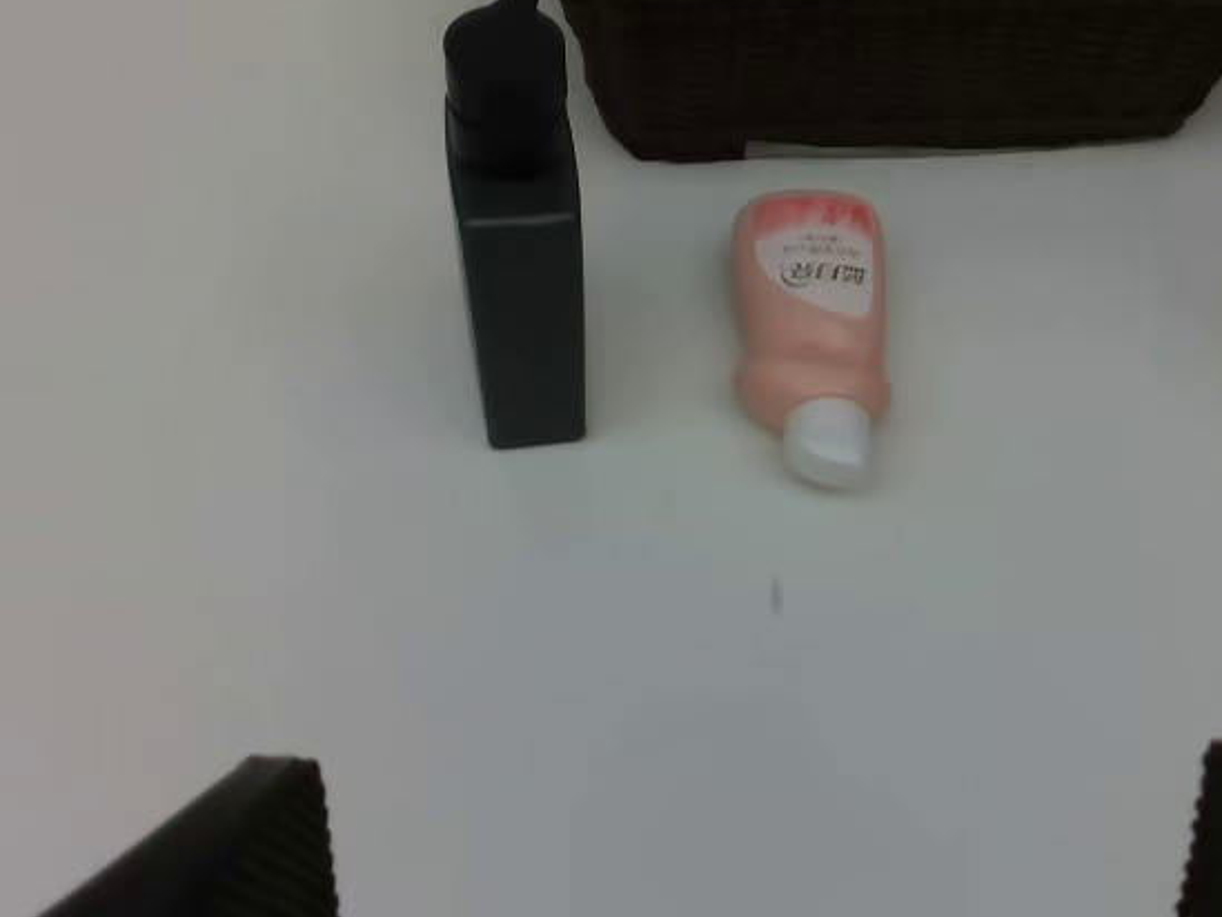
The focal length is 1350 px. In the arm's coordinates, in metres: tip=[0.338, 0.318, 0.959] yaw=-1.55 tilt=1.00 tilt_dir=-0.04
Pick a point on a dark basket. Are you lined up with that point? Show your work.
Dark basket: at (728, 32)
Spot straight below the gripper: below the picture
Gap right in the picture ≈ 0.020 m
Gap up in the picture ≈ 0.345 m
Picture right, in the arm's axes = (cos(yaw), sin(yaw)) = (cos(-1.55), sin(-1.55)) = (0.021, -1.000)
Picture up, in the arm's axes = (-sin(yaw), cos(yaw)) = (1.000, 0.021)
Move = gap right × picture right + gap up × picture up = 0.020 × (0.021, -1.000) + 0.345 × (1.000, 0.021) = (0.345, -0.013) m
New position = tip + move = (0.338, 0.318) + (0.345, -0.013) = (0.683, 0.305) m
Distance to move = √(0.345² + (-0.013)²) = 0.345 m
Lined up (within 0.02 m)? 0.345 ≥ 0.02, so no
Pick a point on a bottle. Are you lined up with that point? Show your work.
Bottle: at (506, 85)
Spot straight below the gripper: below the picture
Gap right in the picture ≈ -0.046 m
Gap up in the picture ≈ 0.235 m
Picture right, in the arm's axes = (cos(yaw), sin(yaw)) = (cos(-1.55), sin(-1.55)) = (0.021, -1.000)
Picture up, in the arm's axes = (-sin(yaw), cos(yaw)) = (1.000, 0.021)
Move = gap right × picture right + gap up × picture up = -0.046 × (0.021, -1.000) + 0.235 × (1.000, 0.021) = (0.234, 0.051) m
New position = tip + move = (0.338, 0.318) + (0.234, 0.051) = (0.572, 0.369) m
Distance to move = √(0.234² + 0.051²) = 0.239 m
Lined up (within 0.02 m)? 0.239 ≥ 0.02, so no
